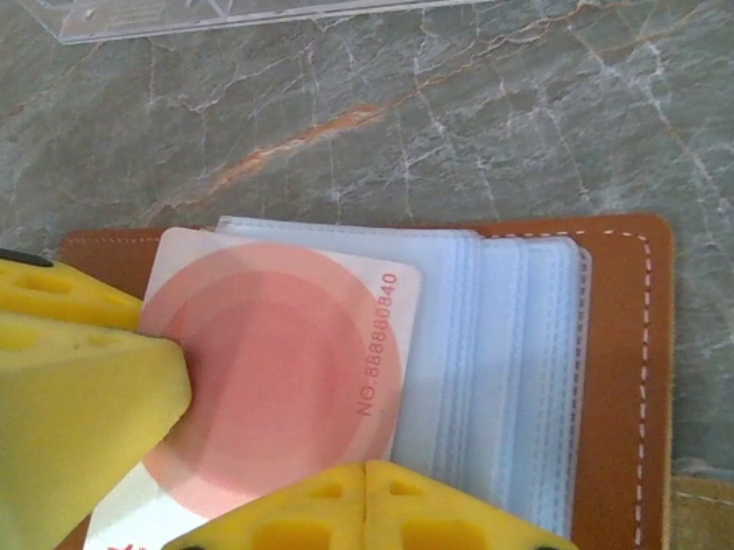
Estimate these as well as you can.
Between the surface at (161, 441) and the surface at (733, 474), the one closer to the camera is the surface at (733, 474).
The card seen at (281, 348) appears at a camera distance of 10.6 cm.
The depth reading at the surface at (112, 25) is 20.4 cm.
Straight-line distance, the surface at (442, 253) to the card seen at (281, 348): 3.7 cm.
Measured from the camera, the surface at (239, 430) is 10.5 cm away.
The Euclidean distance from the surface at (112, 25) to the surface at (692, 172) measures 20.5 cm.
